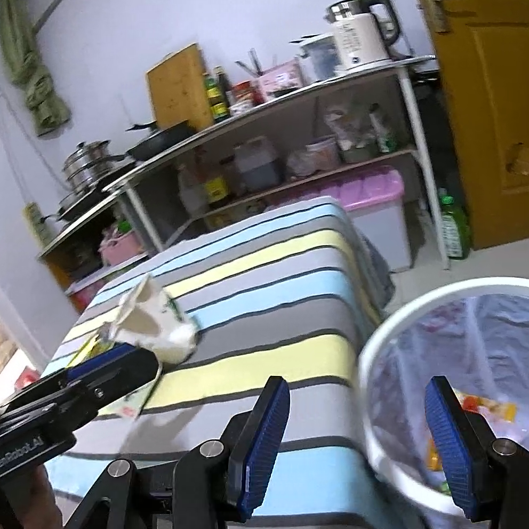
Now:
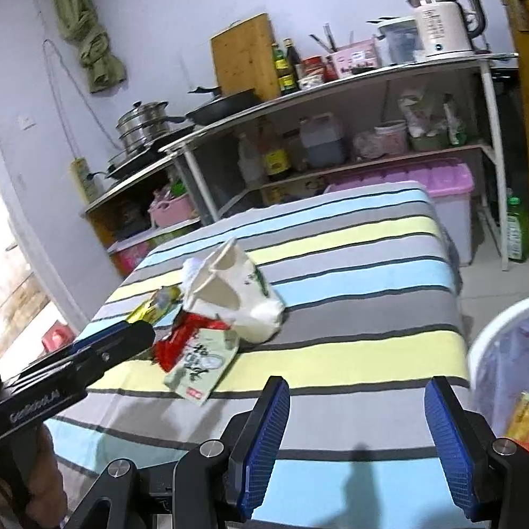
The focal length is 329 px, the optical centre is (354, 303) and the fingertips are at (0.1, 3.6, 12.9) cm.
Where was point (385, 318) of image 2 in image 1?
[277, 329]
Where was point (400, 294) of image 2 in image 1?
[293, 306]
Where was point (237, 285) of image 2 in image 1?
[156, 314]
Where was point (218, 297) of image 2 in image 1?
[139, 326]
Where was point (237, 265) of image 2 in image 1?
[154, 296]
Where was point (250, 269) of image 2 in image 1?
[164, 299]
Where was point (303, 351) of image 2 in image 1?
[212, 366]
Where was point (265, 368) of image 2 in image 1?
[184, 384]
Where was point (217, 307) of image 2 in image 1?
[139, 334]
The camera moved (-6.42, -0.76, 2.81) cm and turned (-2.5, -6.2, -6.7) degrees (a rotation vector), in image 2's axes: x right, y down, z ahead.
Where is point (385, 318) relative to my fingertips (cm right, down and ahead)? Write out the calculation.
In image 1: (277, 329)
Lens distortion: small
Without the rotation = (277, 329) rotated by (2.5, 6.2, 6.7) degrees = (312, 307)
Parallax in x = 312 - 385 = -73 px
Pixels from centre = 312 - 354 = -42 px
Depth = (focal length · move right - pixels from centre · move ahead) / parallax = (329 · (-6.42) - (-42) · 2.81) / (-73) = (-2112.18 - (-118.02)) / (-73) = -1994.16 / (-73) = 27.3 cm
Right of the camera = (x - centre x) · depth / focal length = (385 - 354) · 27.3 / 329 = 2.6 cm
Down from the camera = (y - centre y) · depth / focal length = (318 - 303) · 27.3 / 329 = 1.2 cm
Offset = (right, down, depth) - fingertips = (2.6, 1.2, 27.3) - (0.1, 3.6, 12.9) = (2.5, -2.4, 14.4) cm
Is that point where the fingertips would close? no
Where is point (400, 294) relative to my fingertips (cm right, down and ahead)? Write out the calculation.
In image 1: (293, 306)
Lens distortion: small
Without the rotation = (293, 306) rotated by (2.5, 6.2, 6.7) degrees = (330, 287)
Parallax in x = 330 - 400 = -70 px
Pixels from centre = 330 - 354 = -24 px
Depth = (focal length · move right - pixels from centre · move ahead) / parallax = (329 · (-6.42) - (-24) · 2.81) / (-70) = (-2112.18 - (-67.44)) / (-70) = -2044.74 / (-70) = 29.2 cm
Right of the camera = (x - centre x) · depth / focal length = (400 - 354) · 29.2 / 329 = 4.1 cm
Down from the camera = (y - centre y) · depth / focal length = (294 - 303) · 29.2 / 329 = -0.8 cm
Offset = (right, down, depth) - fingertips = (4.1, -0.8, 29.2) - (0.1, 3.6, 12.9) = (4.0, -4.4, 16.3) cm
Is that point where the fingertips would close? no
